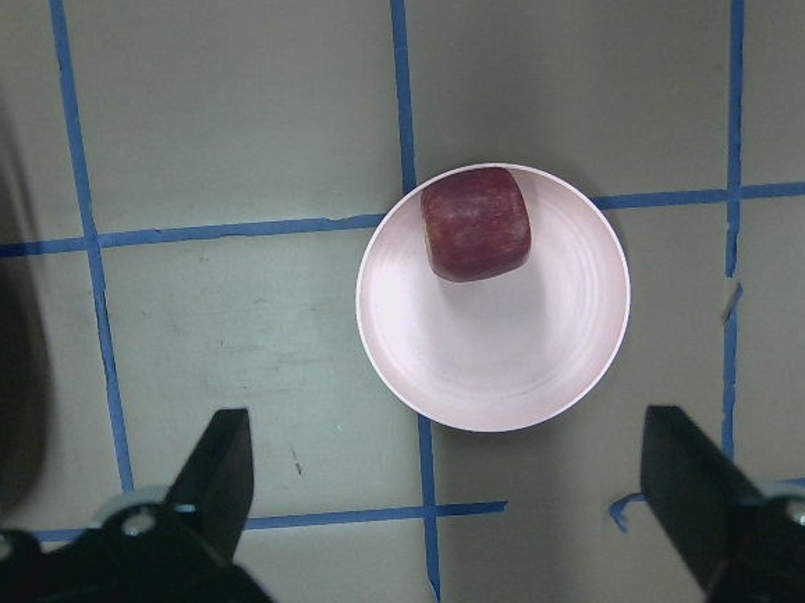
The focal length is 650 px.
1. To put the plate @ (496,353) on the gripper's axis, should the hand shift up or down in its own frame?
Down
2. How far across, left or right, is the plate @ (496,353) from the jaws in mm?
56 millimetres right
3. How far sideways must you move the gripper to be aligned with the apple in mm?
30 millimetres right
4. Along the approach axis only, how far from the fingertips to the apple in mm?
254 millimetres
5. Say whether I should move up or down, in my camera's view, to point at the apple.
Up
